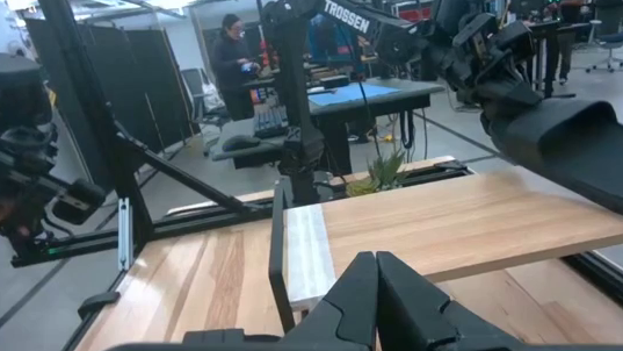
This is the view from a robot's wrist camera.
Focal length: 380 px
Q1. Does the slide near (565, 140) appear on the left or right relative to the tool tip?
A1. Right.

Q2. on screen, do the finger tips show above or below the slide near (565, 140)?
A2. Below.

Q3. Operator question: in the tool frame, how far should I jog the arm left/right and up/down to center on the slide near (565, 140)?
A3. Right: 9.7 inches and down: 1.1 inches.

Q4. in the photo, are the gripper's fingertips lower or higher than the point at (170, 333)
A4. Higher.

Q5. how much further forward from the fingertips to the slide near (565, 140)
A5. ~12.8 inches.

